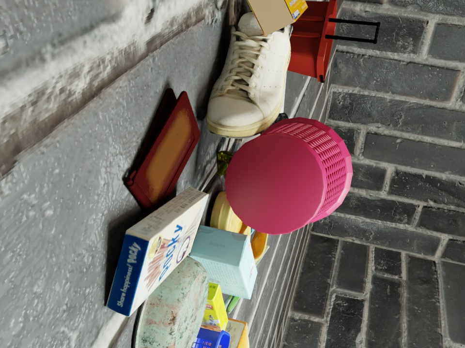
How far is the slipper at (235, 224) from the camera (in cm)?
77.5
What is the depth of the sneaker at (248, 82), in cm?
58.8
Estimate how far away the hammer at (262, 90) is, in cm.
73.2
